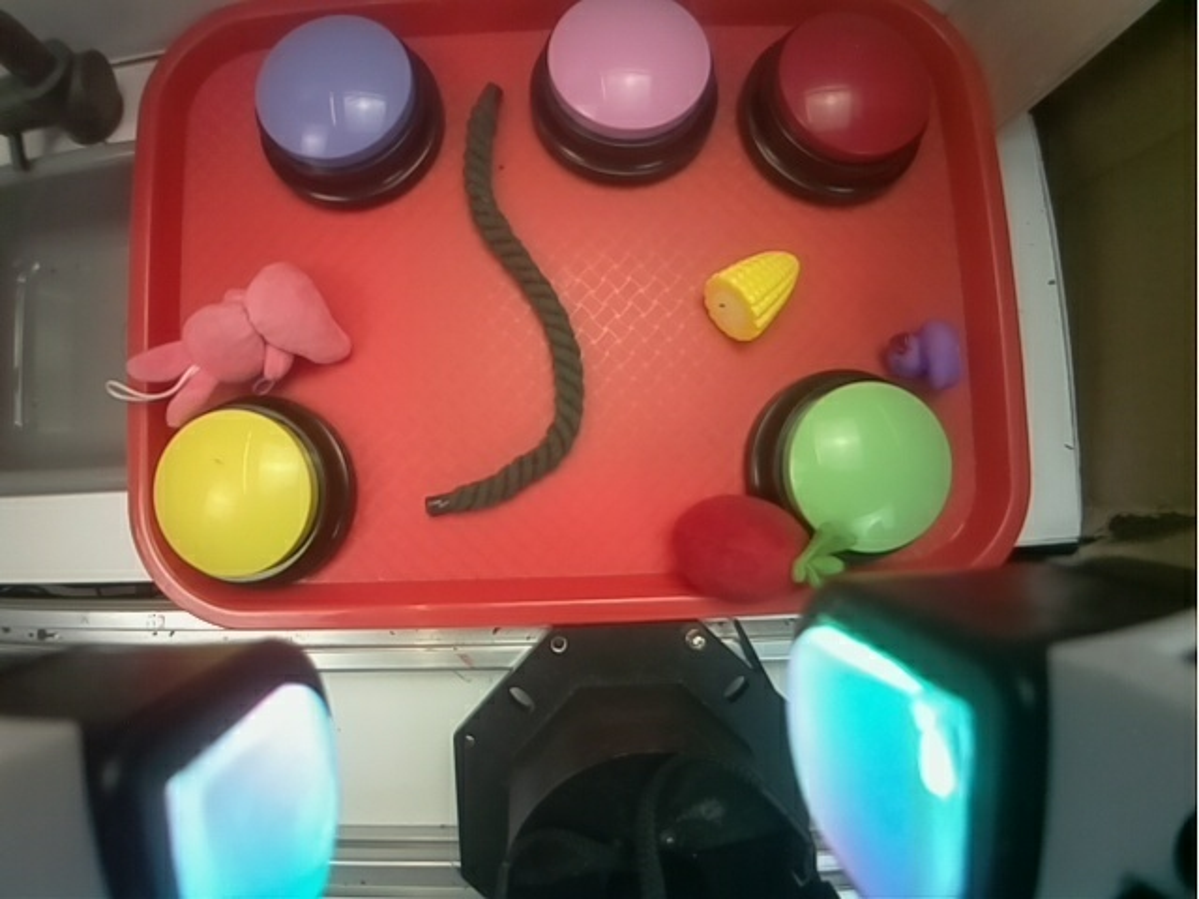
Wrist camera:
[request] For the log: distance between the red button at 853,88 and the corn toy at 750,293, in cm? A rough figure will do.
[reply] 10 cm
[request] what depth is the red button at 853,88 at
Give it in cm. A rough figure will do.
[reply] 25 cm
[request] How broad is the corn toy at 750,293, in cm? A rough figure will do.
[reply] 3 cm
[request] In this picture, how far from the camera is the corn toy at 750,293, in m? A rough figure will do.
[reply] 0.25 m
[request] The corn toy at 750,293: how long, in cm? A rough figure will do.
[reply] 4 cm
